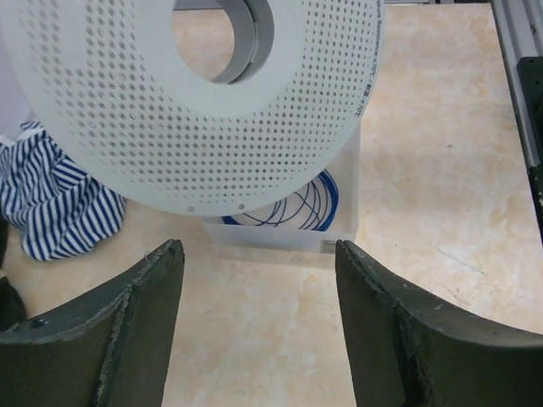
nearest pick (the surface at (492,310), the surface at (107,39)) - The surface at (107,39).
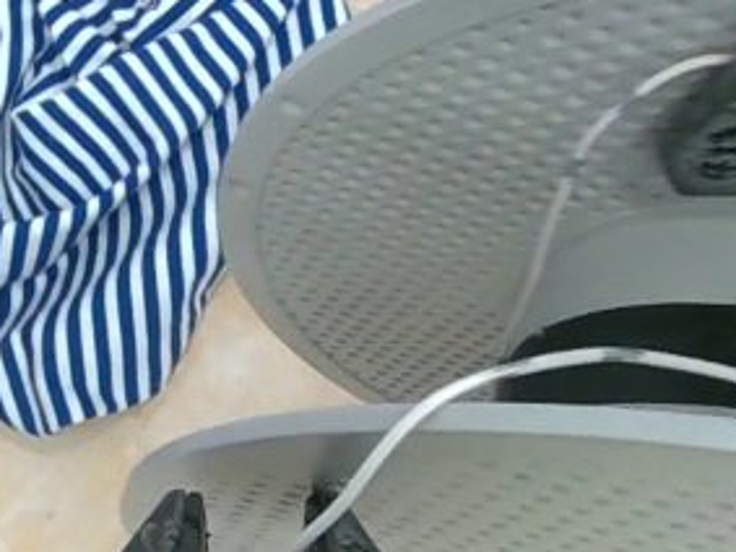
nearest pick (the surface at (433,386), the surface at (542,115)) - The surface at (542,115).
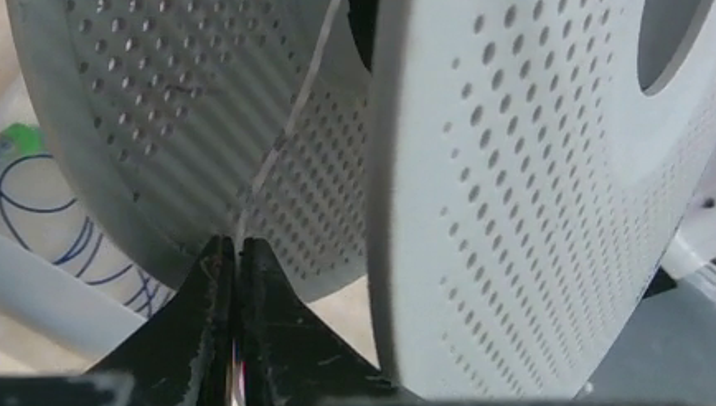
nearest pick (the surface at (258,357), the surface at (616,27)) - The surface at (258,357).
